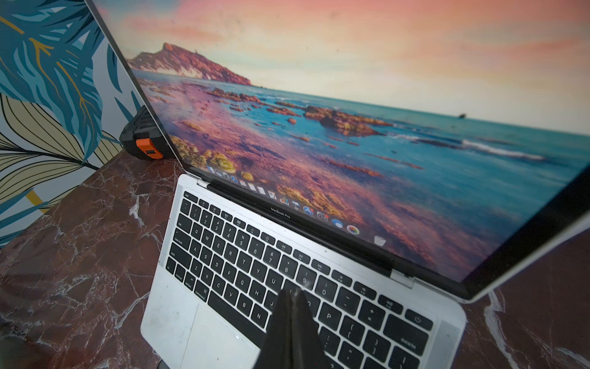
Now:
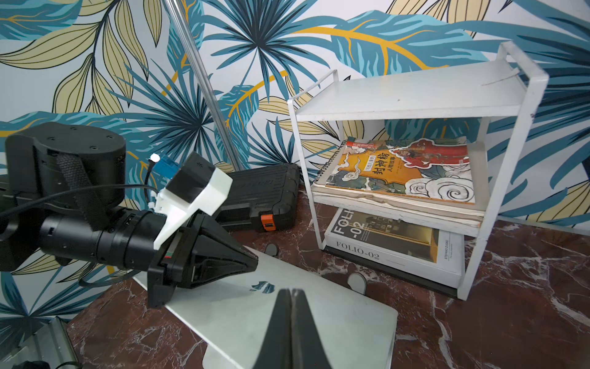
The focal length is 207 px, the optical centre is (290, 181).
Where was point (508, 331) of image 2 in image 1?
out of view
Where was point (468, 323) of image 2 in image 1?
[531, 288]
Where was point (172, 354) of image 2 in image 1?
[105, 311]
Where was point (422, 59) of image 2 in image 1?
out of view
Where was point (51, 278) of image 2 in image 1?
out of view
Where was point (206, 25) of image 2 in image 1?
out of view
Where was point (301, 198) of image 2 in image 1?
hidden
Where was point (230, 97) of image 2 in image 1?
out of view
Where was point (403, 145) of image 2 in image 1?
out of view
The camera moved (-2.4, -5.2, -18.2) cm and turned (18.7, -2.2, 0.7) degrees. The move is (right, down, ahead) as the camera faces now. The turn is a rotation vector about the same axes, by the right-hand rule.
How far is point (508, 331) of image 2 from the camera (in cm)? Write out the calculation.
Match in image 1: out of view, so can't triangulate
Estimated depth ≈ 34.4 cm
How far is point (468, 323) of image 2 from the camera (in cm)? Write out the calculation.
Match in image 1: (531, 288)
Lens distortion: small, but non-square pixels can throw off triangulation
Estimated depth ≈ 36.2 cm
